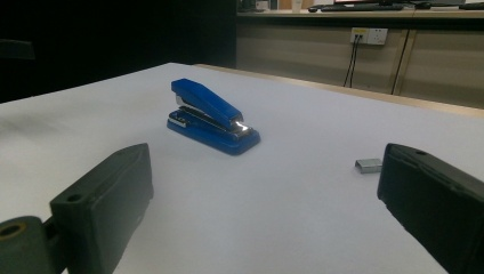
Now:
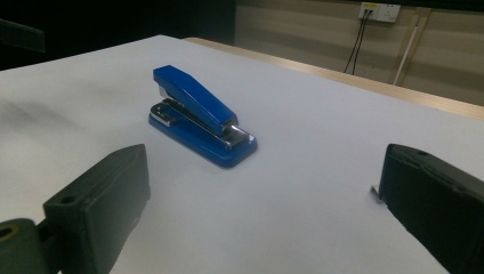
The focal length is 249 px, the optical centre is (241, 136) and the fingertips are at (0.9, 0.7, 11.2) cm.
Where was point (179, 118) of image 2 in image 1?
[194, 119]
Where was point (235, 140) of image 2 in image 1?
[242, 133]
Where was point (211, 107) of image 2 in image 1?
[221, 107]
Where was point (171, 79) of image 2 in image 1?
[186, 87]
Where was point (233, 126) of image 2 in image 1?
[239, 122]
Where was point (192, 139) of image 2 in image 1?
[205, 135]
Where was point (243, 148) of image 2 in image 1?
[249, 139]
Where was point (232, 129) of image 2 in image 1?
[238, 126]
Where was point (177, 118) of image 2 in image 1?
[192, 120]
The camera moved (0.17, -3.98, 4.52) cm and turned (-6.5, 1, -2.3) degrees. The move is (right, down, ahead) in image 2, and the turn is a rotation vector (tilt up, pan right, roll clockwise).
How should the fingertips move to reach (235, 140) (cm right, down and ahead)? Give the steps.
Match in image 1: (242, 133)
Lens distortion: small
With the camera's turn undone = (242, 133) rotated by (6.5, -1, 2.3) degrees = (238, 105)
Shift in y = 105 − 140 = -35 px
Pixels from centre = 105 − 136 = -31 px
Depth = (focal length × move down − pixels from centre × move ahead) ÷ shift = (249 × (-3.98) − (-31) × 4.52) ÷ (-35) = (-991.02 − (-140.12)) ÷ (-35) = -850.9 ÷ (-35) = 24.3 cm
Right of the camera = (x − centre x) × depth ÷ focal length = (235 − 241) × 24.3 ÷ 249 = -0.6 cm
Down from the camera = (y − centre y) × depth ÷ focal length = (140 − 136) × 24.3 ÷ 249 = 0.4 cm
Offset = (right, down, depth) − fingertips = (-0.6, 0.4, 24.3) − (0.9, 0.7, 11.2) = (-1.5, -0.3, 13.1) cm
Would closing now pinch that exact spot? no
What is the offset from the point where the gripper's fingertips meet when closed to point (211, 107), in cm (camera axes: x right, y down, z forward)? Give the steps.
Match in image 1: (221, 107)
Lens distortion: small
With the camera's turn undone = (221, 107) rotated by (6.5, -1, 2.3) degrees = (218, 77)
Shift in y = 77 − 107 = -30 px
Pixels from centre = 77 − 136 = -59 px
Depth = (focal length × move down − pixels from centre × move ahead) ÷ shift = (249 × (-3.98) − (-59) × 4.52) ÷ (-30) = (-991.02 − (-266.68)) ÷ (-30) = -724.34 ÷ (-30) = 24.1 cm
Right of the camera = (x − centre x) × depth ÷ focal length = (211 − 241) × 24.1 ÷ 249 = -2.9 cm
Down from the camera = (y − centre y) × depth ÷ focal length = (107 − 136) × 24.1 ÷ 249 = -2.8 cm
Offset = (right, down, depth) − fingertips = (-2.9, -2.8, 24.1) − (0.9, 0.7, 11.2) = (-3.8, -3.5, 12.9) cm
Would closing now pinch that exact spot? no
